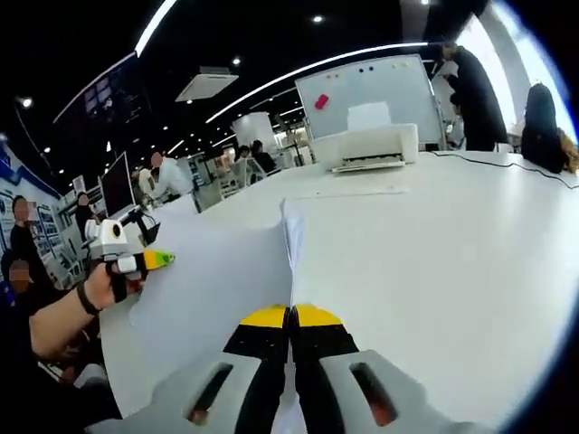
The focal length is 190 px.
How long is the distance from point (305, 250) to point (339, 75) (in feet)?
3.927

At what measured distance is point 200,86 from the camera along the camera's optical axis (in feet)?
8.038

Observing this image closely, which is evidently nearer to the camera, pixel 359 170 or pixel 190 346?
pixel 190 346

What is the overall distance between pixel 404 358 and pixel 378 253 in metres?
0.139

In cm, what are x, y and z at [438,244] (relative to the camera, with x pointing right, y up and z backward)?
(18.6, -3.1, -18.4)

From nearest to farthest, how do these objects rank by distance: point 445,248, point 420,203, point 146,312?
point 445,248 → point 146,312 → point 420,203

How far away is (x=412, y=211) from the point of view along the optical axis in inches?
10.95

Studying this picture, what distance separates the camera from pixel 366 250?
228 mm

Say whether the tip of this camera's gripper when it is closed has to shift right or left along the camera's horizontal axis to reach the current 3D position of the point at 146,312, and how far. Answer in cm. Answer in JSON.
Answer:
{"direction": "left", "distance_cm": 23.5}

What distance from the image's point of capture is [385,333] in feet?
0.390

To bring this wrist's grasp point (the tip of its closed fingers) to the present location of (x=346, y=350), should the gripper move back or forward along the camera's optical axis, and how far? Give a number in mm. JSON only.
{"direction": "back", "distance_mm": 66}

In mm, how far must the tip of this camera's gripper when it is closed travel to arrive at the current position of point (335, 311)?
53

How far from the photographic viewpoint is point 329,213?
37.0 cm

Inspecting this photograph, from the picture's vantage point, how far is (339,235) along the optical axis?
0.928 feet

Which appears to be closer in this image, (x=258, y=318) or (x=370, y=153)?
(x=258, y=318)

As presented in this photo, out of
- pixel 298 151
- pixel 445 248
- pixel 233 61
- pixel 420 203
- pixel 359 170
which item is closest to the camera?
pixel 445 248

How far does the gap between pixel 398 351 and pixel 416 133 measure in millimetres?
647

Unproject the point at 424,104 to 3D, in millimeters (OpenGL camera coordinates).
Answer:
(794, 679, -753)

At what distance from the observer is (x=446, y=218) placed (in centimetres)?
22.3

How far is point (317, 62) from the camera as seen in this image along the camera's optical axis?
2.973 metres

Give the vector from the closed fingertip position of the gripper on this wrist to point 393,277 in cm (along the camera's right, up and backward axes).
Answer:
(9.7, -0.5, -4.4)

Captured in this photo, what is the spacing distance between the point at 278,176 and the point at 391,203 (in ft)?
2.393

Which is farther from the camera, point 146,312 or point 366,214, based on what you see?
point 366,214

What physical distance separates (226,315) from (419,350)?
0.185m

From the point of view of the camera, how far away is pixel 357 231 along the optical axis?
0.277m

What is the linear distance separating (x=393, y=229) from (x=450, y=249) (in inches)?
3.73

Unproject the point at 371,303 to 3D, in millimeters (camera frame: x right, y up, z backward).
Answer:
(76, -78, -153)
